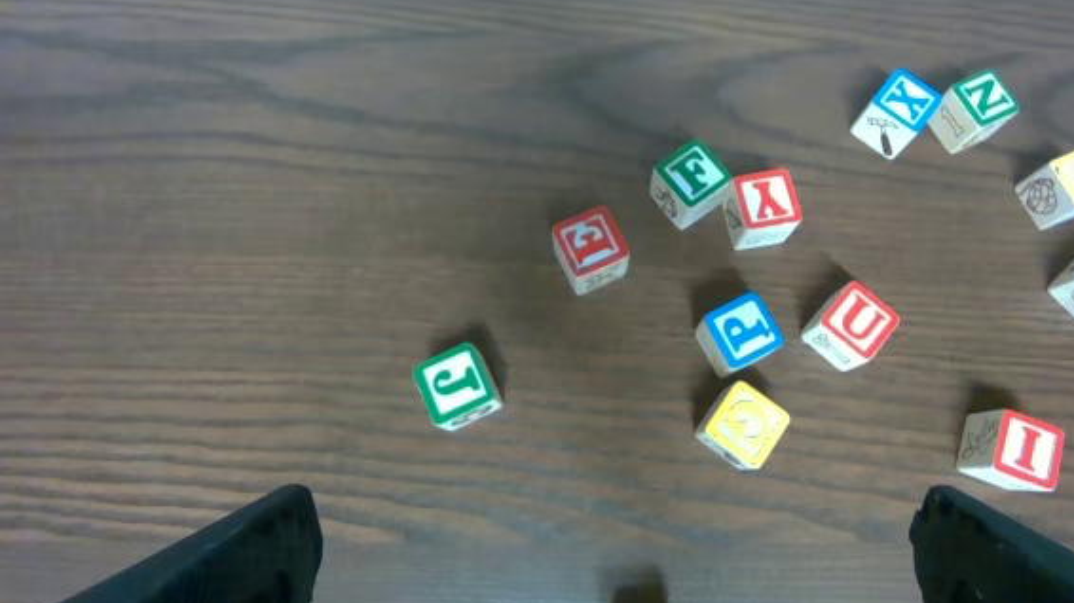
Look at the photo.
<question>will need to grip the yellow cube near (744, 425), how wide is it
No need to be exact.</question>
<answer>3 cm.</answer>
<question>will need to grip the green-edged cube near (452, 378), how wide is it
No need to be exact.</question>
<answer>3 cm.</answer>
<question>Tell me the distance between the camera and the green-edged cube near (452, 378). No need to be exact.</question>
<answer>28 cm.</answer>
